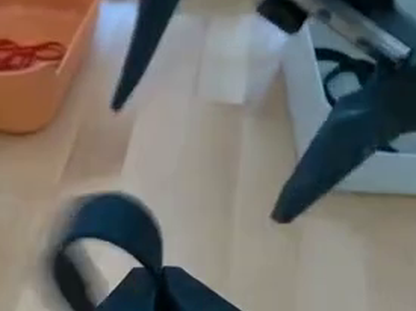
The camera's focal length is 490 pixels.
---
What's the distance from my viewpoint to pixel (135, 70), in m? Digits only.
0.185
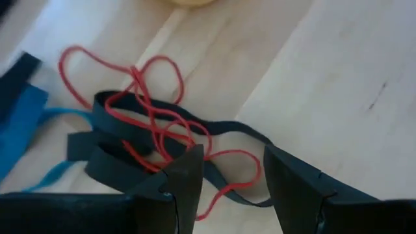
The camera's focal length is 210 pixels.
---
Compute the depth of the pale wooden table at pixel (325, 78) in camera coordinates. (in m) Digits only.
0.150
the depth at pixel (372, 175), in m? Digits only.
0.139
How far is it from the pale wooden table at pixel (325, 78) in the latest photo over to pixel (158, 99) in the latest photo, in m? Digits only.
0.125
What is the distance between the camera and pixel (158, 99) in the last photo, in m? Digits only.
0.164
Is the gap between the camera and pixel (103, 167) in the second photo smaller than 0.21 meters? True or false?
true
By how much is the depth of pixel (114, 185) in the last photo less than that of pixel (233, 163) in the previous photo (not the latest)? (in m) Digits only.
0.286
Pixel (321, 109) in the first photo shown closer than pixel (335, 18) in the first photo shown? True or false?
false
